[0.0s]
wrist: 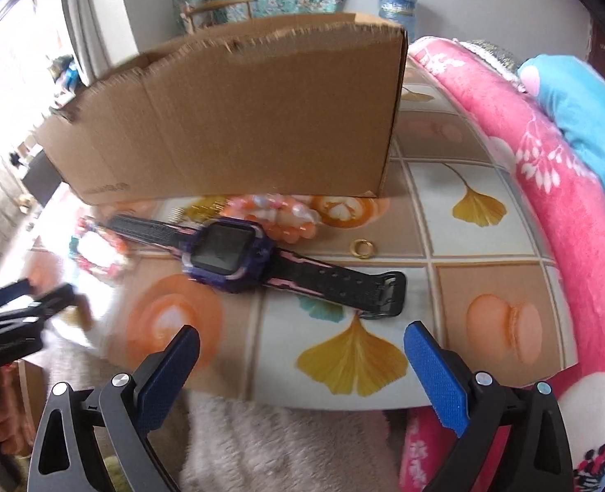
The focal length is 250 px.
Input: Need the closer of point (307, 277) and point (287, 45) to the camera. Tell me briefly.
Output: I'd say point (287, 45).
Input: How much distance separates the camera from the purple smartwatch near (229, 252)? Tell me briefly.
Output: 131 mm, roughly.
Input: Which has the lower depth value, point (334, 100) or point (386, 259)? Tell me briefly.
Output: Point (334, 100), I think.
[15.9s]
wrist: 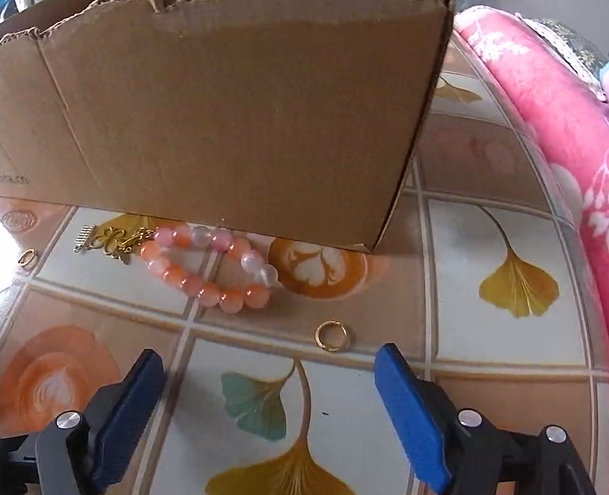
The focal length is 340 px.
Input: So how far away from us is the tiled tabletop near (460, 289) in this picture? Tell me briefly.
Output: 144 mm.
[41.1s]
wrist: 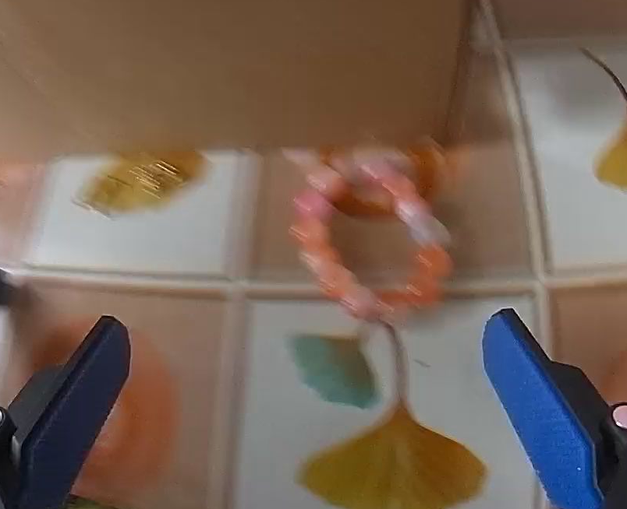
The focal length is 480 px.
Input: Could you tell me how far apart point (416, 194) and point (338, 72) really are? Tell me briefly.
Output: Close to 58 mm.
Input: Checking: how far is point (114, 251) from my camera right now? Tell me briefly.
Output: It's roughly 162 mm from the lens.
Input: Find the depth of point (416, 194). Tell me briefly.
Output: About 152 mm.
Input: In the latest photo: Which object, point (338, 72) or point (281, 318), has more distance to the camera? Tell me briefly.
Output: Point (281, 318) is the more distant one.
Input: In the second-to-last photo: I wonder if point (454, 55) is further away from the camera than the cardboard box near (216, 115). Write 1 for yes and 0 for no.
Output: 1
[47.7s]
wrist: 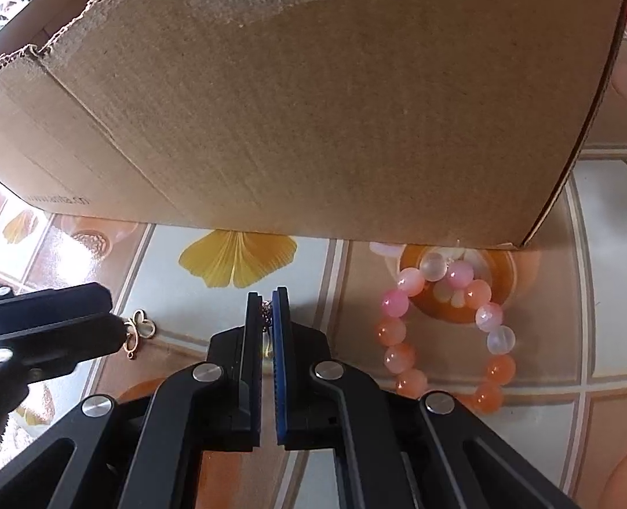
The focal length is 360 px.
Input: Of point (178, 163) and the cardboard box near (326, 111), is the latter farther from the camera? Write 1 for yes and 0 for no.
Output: 0
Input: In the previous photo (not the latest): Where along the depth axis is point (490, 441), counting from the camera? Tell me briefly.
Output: Roughly 124 mm from the viewpoint.
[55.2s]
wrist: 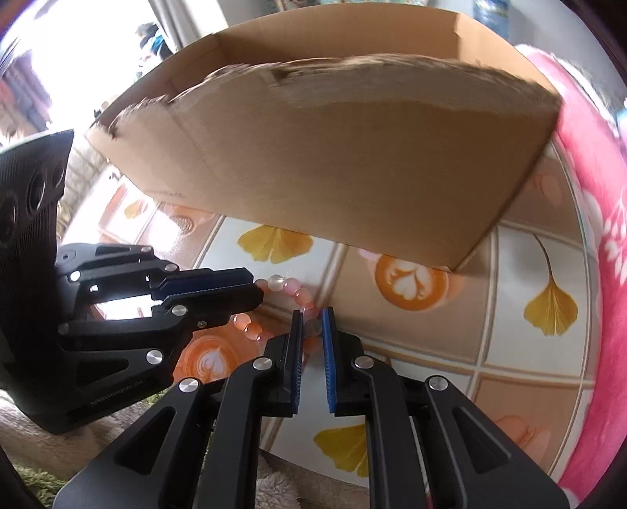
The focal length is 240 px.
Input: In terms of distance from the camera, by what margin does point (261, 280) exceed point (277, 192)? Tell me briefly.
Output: It's 25 mm deeper.
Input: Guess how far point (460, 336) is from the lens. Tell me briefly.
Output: The depth is 108 mm.
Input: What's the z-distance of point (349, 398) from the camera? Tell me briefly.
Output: Its depth is about 68 mm.
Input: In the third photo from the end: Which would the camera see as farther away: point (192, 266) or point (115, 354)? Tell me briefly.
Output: It's point (192, 266).
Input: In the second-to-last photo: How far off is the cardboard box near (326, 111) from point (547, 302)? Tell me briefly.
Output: Best guess: 101 mm.
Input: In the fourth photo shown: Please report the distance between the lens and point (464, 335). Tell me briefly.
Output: Looks like 112 mm.
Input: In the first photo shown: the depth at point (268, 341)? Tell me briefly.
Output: Roughly 119 mm from the viewpoint.
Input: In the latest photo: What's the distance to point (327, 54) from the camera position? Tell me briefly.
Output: Depth: 200 mm.
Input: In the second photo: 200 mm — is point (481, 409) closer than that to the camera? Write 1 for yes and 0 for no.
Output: 1
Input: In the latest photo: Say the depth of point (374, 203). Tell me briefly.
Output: Estimated at 97 mm.
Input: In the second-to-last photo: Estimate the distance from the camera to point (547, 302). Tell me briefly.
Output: Estimated at 108 mm.
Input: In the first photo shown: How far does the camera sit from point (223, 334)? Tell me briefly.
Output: Point (223, 334) sits about 122 mm away.
